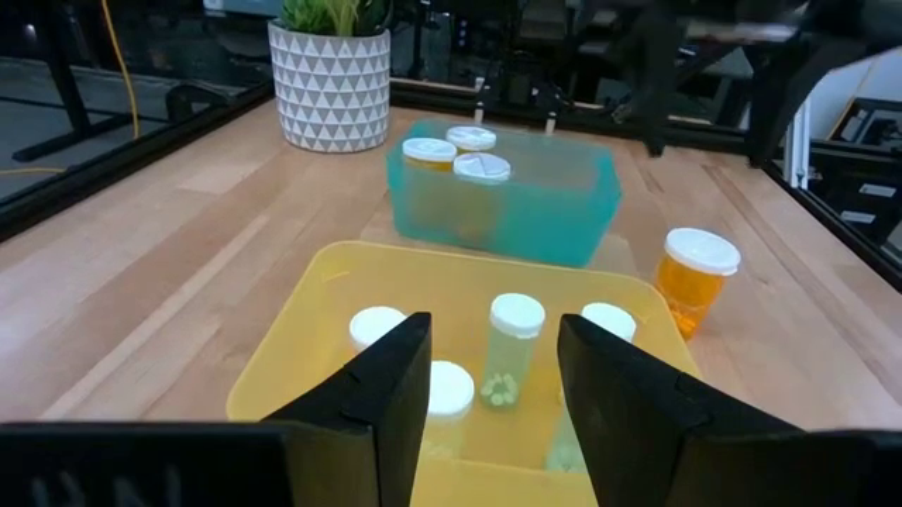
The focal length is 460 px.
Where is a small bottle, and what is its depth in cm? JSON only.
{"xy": [517, 311], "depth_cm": 22.6}
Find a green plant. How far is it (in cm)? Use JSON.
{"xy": [353, 23], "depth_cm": 47.2}
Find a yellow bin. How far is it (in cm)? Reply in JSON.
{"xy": [361, 275], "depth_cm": 26.3}
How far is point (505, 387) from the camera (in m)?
0.24
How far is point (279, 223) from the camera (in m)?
0.40
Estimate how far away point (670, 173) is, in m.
0.59
